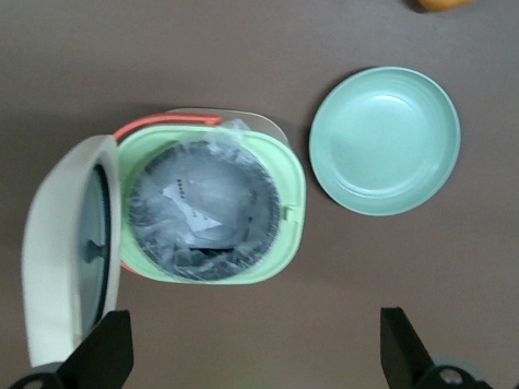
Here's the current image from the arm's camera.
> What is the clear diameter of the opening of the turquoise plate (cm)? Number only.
18.8
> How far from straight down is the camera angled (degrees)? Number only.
20
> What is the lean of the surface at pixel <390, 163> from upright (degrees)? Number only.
89
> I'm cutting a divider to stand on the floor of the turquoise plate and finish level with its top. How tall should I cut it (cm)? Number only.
1.9
